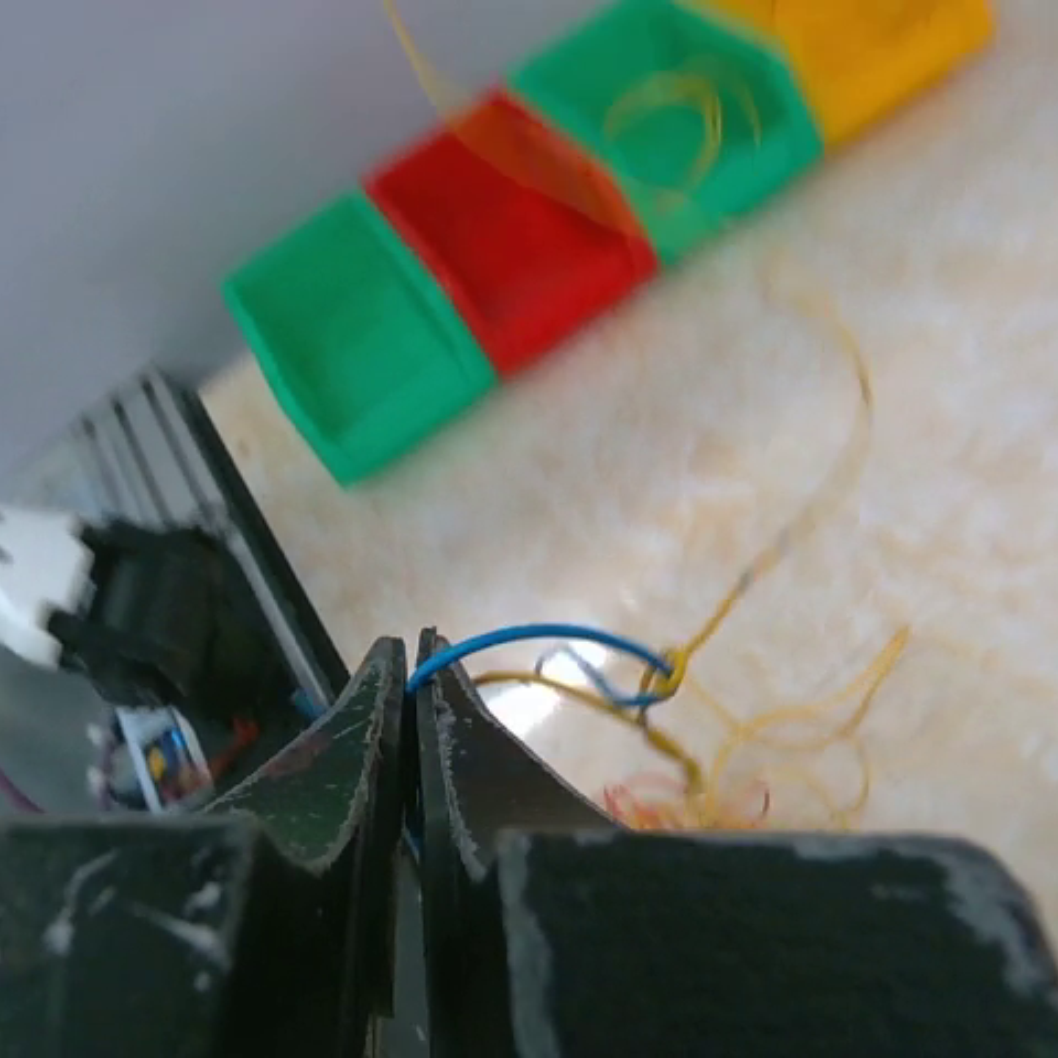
(1) 5 cm: is the green tray at <371, 362> wider than that?
a) No b) Yes
Solution: b
(2) Tell which is farther away: the green tray at <371, 362> or the yellow bin at <865, 82>.
a) the green tray b) the yellow bin
Solution: a
